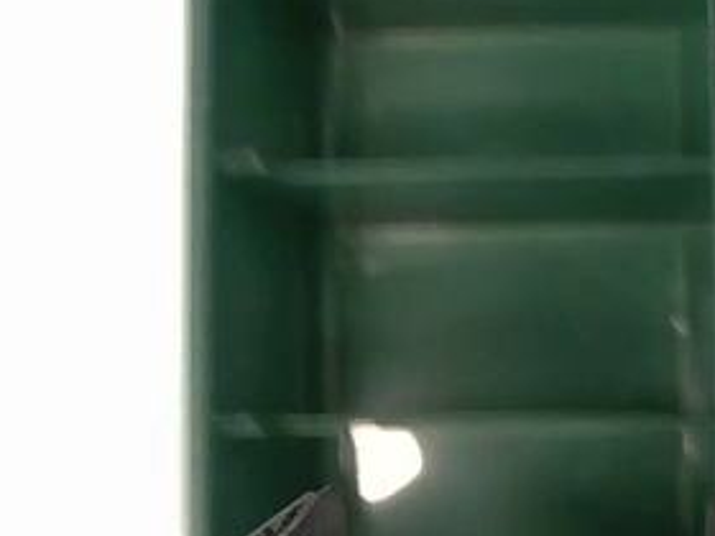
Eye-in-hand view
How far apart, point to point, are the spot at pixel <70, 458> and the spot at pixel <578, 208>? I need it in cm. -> 17.2
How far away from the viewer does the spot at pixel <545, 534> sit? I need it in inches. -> 11.2
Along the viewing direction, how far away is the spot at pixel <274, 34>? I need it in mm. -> 283
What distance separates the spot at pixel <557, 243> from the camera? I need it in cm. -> 29.9
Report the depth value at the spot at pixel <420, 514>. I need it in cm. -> 29.4
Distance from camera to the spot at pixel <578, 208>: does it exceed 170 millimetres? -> yes
